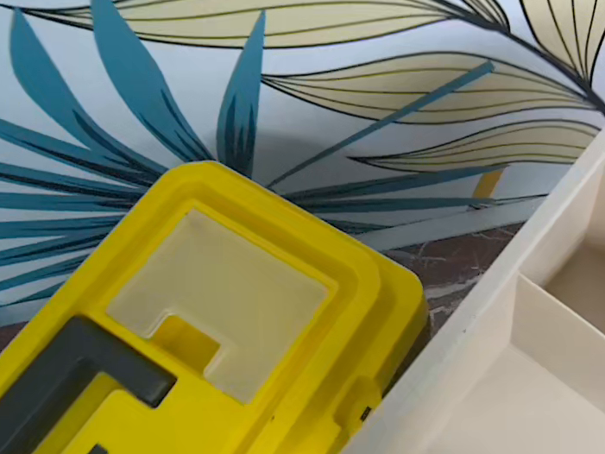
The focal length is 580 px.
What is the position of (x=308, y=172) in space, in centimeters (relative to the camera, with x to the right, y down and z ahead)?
(1.0, -3.8, 48.4)

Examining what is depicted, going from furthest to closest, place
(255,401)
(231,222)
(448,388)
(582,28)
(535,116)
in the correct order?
(535,116), (582,28), (231,222), (255,401), (448,388)

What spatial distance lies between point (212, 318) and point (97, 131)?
0.590 ft

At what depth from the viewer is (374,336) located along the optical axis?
1.014ft

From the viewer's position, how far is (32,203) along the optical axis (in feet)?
1.62

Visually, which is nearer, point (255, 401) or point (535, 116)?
point (255, 401)

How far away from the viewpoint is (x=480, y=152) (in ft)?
1.57

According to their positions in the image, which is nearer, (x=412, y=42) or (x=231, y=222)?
(x=231, y=222)

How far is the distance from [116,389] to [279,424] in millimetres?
86

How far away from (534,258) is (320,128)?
26.8cm

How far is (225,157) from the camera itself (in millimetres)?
469

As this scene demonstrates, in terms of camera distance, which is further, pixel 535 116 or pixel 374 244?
pixel 374 244

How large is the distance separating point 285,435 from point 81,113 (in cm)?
25.1

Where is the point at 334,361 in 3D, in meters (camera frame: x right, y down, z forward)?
(0.017, 0.062, 0.288)

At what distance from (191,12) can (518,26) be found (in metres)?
0.20

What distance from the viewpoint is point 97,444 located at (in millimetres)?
298

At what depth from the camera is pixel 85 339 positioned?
0.33m

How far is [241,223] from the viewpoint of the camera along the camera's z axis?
1.137ft

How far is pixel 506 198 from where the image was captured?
524 millimetres

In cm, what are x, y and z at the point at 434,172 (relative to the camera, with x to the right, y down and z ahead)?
(11.3, -4.4, 49.2)

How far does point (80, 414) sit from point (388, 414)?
7.49 inches

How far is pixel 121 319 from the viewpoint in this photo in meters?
0.33

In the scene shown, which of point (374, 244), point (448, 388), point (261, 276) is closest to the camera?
point (448, 388)
